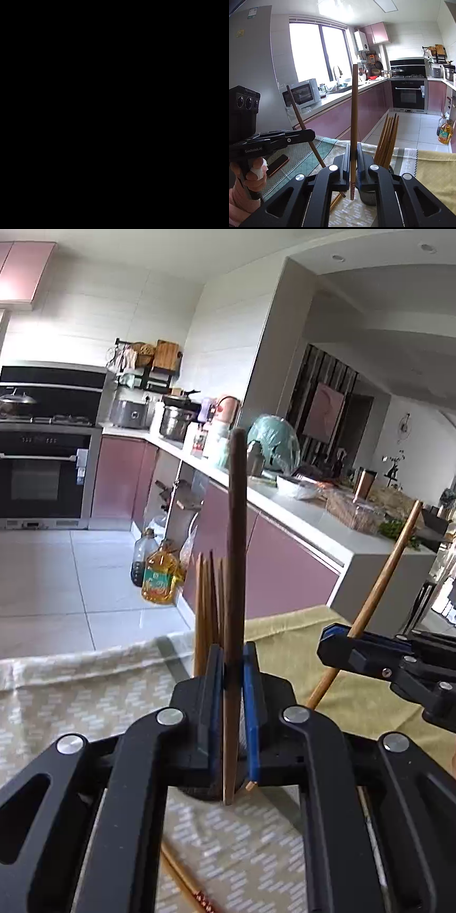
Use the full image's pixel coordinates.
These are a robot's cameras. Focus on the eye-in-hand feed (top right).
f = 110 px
Q: Of the two, the surface at (382, 89) and the surface at (323, 152), which is closest to the camera?
A: the surface at (323, 152)
Q: Let me know whether the surface at (431, 102) is farther from the camera than 390 cm.
A: no
Q: So how far away from us is the phone seen at (277, 165) in this picture?
A: 40.0 cm
Q: What's the 3D distance the surface at (326, 154) to the phone seen at (277, 165)?
A: 25.9 cm
